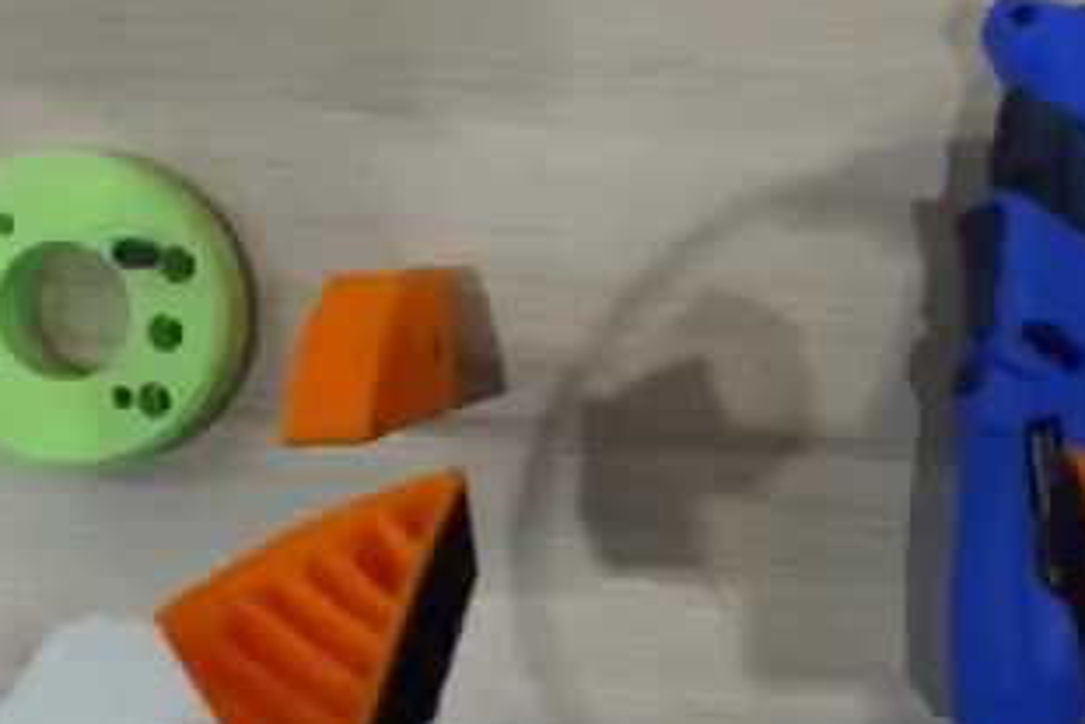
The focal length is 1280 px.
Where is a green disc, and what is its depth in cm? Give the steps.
Location: (57, 201)
Edge pixels: (80, 152), (80, 463)
Size in pixels = 463 - 152 = 311 px
Actual size ≈ 8.6 cm
Depth = focal length · actual size / size in pixels = 1280 · 8.6 / 311 = 35.4 cm
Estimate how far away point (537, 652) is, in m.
0.381
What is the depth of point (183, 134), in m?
0.367
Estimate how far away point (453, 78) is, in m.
0.364
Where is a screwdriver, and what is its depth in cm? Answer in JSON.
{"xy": [1058, 236], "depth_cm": 33.0}
